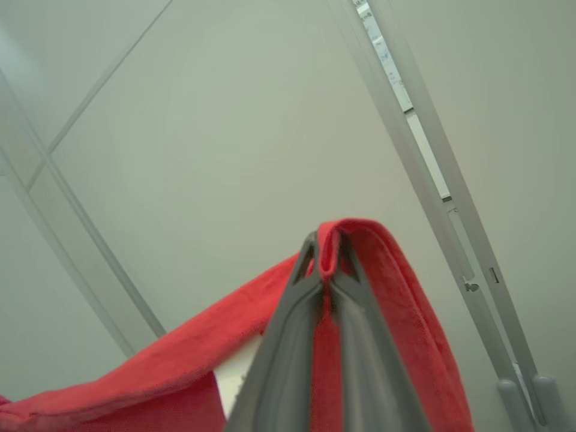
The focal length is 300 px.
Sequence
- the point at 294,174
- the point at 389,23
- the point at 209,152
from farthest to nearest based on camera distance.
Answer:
the point at 209,152, the point at 294,174, the point at 389,23

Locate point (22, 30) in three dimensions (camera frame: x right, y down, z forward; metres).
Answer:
(-0.737, -0.514, 0.846)

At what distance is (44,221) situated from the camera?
950mm

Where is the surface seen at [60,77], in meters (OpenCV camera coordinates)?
(-0.616, -0.376, 0.839)

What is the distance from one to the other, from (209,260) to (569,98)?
0.816 metres

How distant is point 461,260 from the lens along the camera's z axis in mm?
539

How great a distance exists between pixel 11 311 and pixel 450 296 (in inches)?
43.19

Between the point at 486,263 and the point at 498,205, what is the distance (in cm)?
11.5

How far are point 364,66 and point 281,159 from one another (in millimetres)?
240

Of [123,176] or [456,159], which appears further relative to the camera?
[123,176]

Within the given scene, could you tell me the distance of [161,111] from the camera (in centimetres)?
73.0

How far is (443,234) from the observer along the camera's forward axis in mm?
538

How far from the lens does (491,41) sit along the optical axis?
411 millimetres

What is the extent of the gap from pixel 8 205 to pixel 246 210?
70.9 cm

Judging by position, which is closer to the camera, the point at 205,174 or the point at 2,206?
the point at 205,174

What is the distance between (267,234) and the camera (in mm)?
713

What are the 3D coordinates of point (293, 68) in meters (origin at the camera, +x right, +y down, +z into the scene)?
(0.011, -0.279, 0.559)

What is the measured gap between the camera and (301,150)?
0.605m

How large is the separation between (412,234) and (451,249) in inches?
3.03

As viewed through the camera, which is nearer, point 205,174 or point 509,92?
point 509,92

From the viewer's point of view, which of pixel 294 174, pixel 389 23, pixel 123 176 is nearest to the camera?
pixel 389 23

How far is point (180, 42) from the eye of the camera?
648 millimetres

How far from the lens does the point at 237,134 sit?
657 mm
